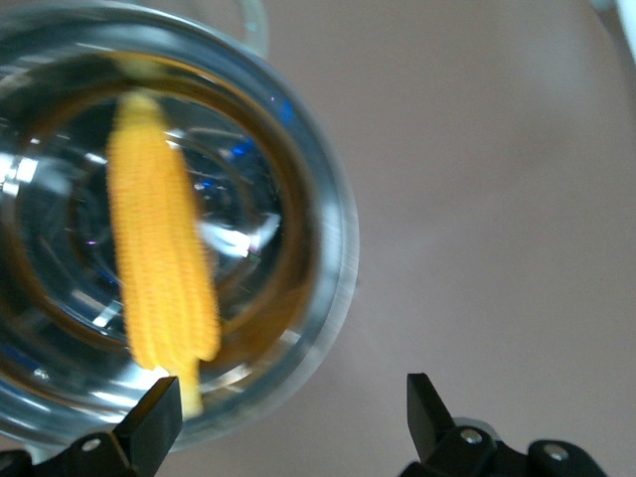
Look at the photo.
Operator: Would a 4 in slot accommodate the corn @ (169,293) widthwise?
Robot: yes
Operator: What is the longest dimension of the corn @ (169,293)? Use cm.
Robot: 22.0 cm
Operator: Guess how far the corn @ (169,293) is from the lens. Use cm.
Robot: 24.7 cm
